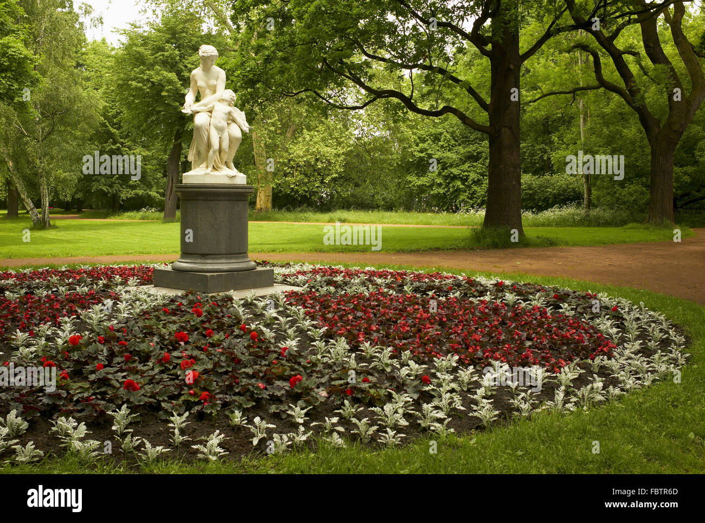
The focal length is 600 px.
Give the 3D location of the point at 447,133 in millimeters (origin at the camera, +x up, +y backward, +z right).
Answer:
(9645, -45281, 7187)

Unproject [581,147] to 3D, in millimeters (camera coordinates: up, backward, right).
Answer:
(5936, -31328, 11943)

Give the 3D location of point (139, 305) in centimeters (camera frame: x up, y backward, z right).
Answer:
(-54, -737, -262)

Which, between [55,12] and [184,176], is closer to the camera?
[184,176]

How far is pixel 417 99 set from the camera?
38031 millimetres

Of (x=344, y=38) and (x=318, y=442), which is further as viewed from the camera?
(x=344, y=38)

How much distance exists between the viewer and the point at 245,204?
28.9 feet

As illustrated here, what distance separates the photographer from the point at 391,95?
1911cm

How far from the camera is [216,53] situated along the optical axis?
898 centimetres

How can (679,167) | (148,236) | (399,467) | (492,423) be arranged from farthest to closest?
1. (679,167)
2. (148,236)
3. (492,423)
4. (399,467)

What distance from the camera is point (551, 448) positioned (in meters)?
4.00

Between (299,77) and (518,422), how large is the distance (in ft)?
48.5

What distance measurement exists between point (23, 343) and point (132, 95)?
102ft

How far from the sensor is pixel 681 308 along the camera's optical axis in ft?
28.3

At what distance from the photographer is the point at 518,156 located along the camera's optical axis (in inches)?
725

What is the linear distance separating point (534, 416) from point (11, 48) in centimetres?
2080

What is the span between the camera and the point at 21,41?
2173cm

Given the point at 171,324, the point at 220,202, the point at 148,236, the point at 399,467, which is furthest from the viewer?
the point at 148,236

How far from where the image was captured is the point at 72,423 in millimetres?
4031

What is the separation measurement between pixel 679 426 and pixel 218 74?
24.6ft

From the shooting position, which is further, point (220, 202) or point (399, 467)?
point (220, 202)

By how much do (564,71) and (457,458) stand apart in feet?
79.3

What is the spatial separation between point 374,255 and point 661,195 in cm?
1473
